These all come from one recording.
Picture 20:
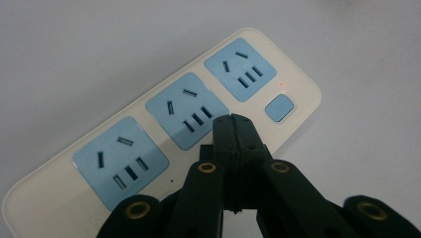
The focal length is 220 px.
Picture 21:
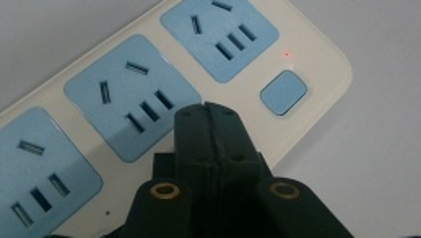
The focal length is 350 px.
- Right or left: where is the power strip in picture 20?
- Left
